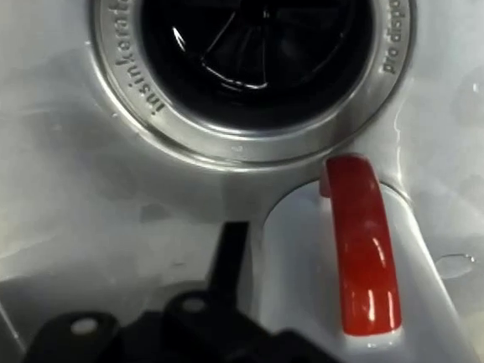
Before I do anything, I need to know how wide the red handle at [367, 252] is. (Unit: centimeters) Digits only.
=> 1.6
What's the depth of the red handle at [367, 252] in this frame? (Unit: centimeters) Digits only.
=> 17.6
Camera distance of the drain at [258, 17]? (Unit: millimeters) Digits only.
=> 244
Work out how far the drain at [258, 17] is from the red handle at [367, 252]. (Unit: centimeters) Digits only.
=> 11.4
